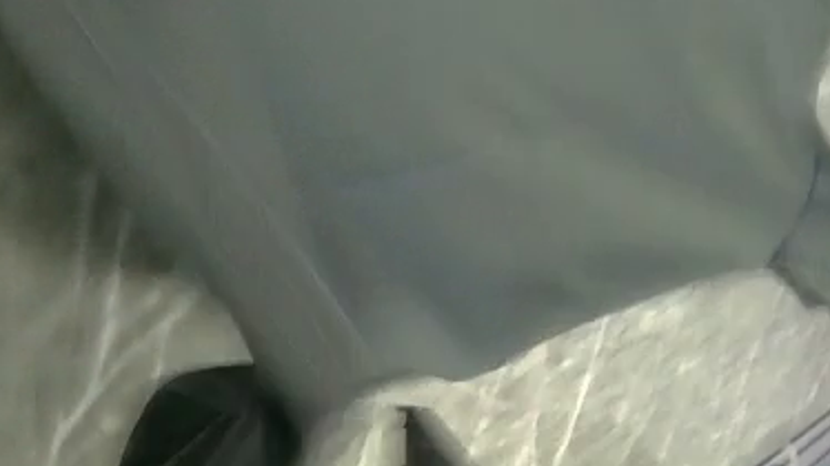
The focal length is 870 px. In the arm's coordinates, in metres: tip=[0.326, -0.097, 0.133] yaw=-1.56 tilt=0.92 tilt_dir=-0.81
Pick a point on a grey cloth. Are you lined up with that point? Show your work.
Grey cloth: pixel (444, 58)
Spot straight below the gripper: (35, 281)
Gap right in the image ≈ 0.154 m
Gap up in the image ≈ 0.056 m
Image right, in the arm's axes = (cos(yaw), sin(yaw)) = (cos(-1.56), sin(-1.56)) = (0.011, -1.000)
Image up, in the arm's axes = (-sin(yaw), cos(yaw)) = (1.000, 0.011)
Move = gap right × image right + gap up × image up = 0.154 × (0.011, -1.000) + 0.056 × (1.000, 0.011) = (0.058, -0.153) m
Target = tip + move = (0.326, -0.097) + (0.058, -0.153) = (0.384, -0.250) m
Length of the move = √(0.058² + (-0.153)²) = 0.164 m
Lined up (within 0.02 m)? 0.164 ≥ 0.02, so no
